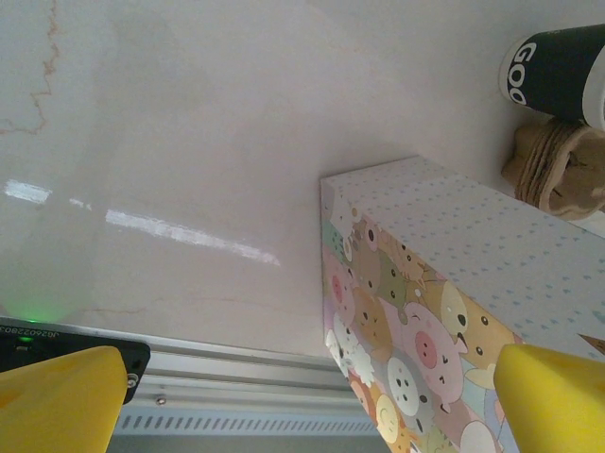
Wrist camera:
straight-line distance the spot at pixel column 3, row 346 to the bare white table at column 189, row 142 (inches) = 8
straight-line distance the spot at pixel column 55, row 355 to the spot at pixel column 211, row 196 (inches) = 7
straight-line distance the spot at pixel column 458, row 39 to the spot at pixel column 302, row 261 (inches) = 10
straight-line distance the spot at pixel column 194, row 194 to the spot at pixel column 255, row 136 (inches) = 3
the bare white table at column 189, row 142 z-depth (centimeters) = 28
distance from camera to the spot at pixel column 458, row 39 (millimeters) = 328
